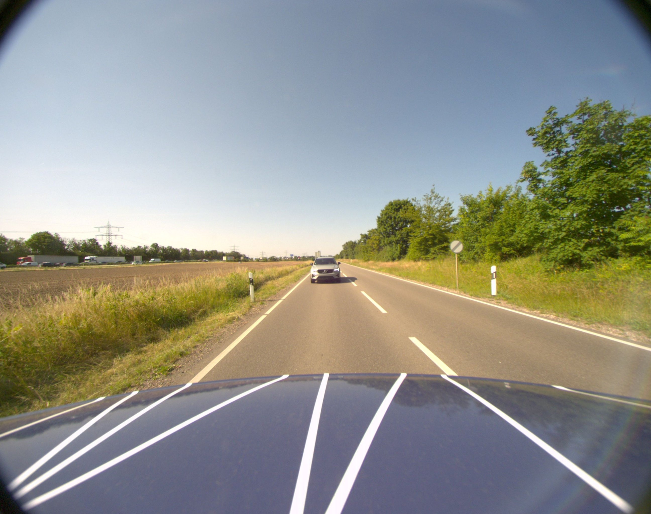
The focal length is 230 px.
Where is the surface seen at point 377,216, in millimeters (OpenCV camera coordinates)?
(6859, -5878, 31131)

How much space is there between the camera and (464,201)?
625 inches

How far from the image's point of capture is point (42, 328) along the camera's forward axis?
4.04 m

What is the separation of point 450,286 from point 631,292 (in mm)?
5647

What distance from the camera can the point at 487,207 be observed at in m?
14.4

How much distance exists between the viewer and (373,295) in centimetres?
993

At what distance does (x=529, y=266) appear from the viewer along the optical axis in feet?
35.0

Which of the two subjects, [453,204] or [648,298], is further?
[453,204]

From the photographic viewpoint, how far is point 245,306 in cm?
810

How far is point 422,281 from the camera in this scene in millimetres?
13967

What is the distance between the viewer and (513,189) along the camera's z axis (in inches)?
571

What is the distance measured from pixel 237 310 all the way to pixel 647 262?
42.8 feet

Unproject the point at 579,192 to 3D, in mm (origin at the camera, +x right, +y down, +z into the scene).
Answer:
(8920, -2358, 8074)

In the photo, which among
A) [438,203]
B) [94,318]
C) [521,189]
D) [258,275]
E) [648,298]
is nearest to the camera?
[94,318]

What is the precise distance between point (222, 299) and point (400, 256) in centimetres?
2502

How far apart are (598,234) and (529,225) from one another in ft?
6.55

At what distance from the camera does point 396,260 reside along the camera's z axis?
29789mm

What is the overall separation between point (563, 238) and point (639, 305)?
12.5 ft

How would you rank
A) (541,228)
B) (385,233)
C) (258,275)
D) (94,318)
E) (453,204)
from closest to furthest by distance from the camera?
(94,318)
(541,228)
(258,275)
(453,204)
(385,233)

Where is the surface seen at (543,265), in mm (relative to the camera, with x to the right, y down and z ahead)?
(8942, 229, 9442)

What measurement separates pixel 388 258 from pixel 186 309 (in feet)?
90.0

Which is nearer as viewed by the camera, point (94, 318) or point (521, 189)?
point (94, 318)

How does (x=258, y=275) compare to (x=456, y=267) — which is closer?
(x=456, y=267)
